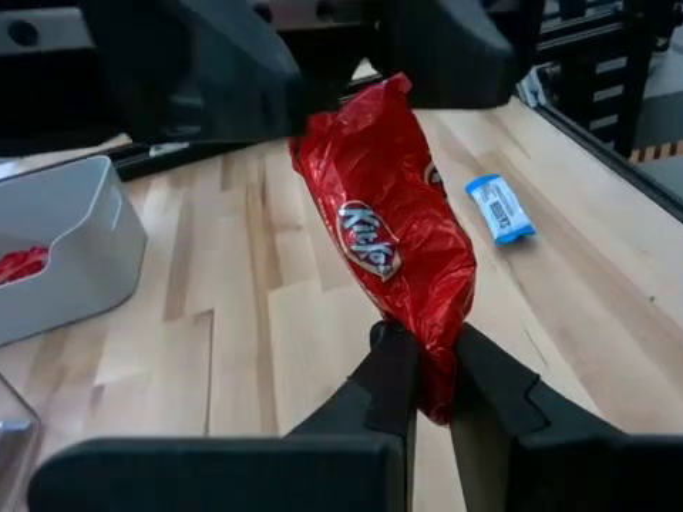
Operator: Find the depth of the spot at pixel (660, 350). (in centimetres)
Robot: 25.0 cm
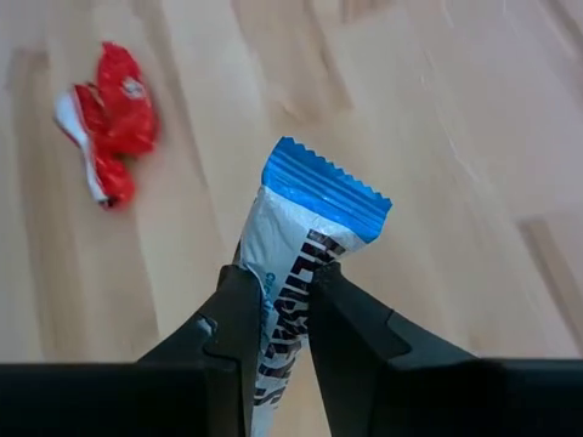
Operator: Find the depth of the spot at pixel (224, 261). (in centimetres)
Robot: 20.1 cm
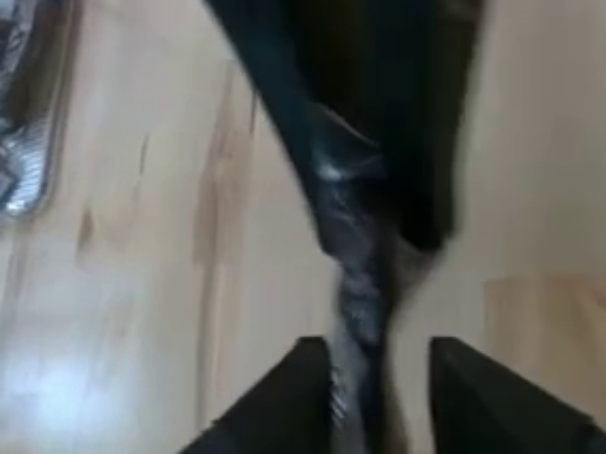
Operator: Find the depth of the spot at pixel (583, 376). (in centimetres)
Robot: 17.5 cm
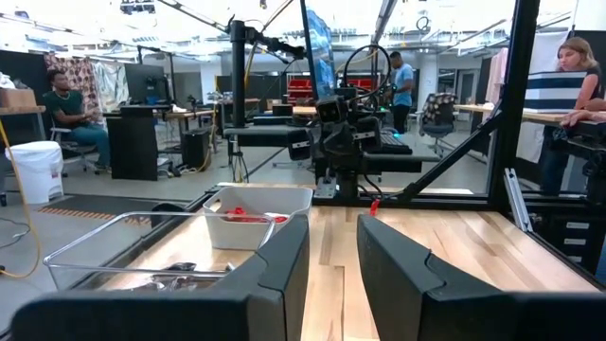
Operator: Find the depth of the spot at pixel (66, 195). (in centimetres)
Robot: 353.1 cm
